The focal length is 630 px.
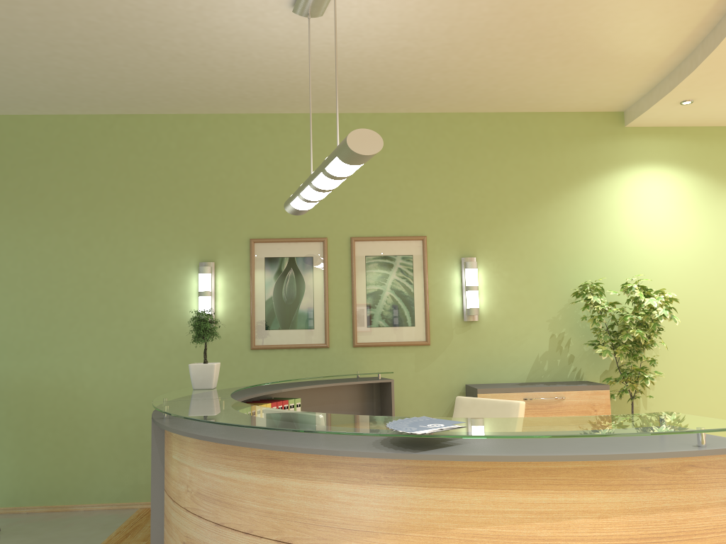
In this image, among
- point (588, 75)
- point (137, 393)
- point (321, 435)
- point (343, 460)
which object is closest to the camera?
point (343, 460)

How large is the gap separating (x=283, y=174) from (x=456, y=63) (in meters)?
1.86

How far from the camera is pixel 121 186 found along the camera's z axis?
5.68 metres

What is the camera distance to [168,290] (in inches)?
221

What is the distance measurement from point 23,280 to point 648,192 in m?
5.77

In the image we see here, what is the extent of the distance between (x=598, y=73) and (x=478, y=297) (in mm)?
2134

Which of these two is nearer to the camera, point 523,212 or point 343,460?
point 343,460

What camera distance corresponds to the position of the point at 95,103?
5.46 metres

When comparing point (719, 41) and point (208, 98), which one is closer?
point (719, 41)

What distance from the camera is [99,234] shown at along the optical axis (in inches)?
221

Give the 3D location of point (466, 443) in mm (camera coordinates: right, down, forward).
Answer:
(350, 577, 2118)

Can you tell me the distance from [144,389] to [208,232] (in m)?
1.49

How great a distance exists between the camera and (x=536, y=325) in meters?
5.75

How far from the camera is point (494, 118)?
592 centimetres

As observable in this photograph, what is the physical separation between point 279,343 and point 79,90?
8.85ft

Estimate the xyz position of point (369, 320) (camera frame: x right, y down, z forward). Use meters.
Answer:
(0.05, 0.44, 5.67)

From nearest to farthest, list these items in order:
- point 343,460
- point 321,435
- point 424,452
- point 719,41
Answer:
1. point 424,452
2. point 343,460
3. point 321,435
4. point 719,41

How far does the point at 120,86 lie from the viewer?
512 centimetres

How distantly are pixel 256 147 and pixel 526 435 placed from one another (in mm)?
4469

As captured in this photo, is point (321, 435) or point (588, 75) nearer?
point (321, 435)

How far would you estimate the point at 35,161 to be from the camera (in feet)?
18.6

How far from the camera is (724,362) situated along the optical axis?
19.1 feet

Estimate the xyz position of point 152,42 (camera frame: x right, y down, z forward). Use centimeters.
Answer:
(-147, -159, 437)
